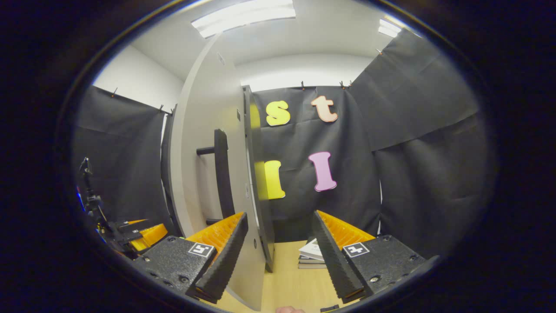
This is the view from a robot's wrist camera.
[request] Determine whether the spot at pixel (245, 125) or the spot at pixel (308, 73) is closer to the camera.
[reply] The spot at pixel (245, 125) is closer.
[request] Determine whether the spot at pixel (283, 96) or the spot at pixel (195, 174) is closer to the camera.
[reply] The spot at pixel (195, 174) is closer.
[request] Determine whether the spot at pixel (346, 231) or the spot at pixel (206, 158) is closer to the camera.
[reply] The spot at pixel (346, 231) is closer.
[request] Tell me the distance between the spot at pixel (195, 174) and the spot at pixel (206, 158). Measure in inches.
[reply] Somewhere around 1.6 inches.
